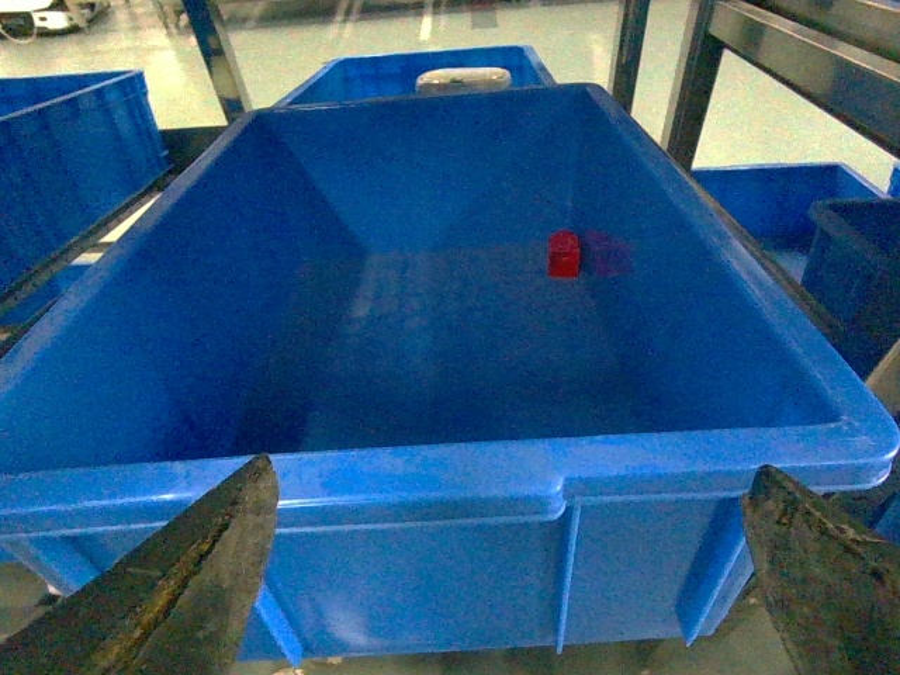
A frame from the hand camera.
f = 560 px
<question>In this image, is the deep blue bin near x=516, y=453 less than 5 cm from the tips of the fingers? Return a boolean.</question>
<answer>False</answer>
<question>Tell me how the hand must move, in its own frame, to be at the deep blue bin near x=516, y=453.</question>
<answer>0.9 cm right, then 5.4 cm down, then 6.8 cm forward</answer>
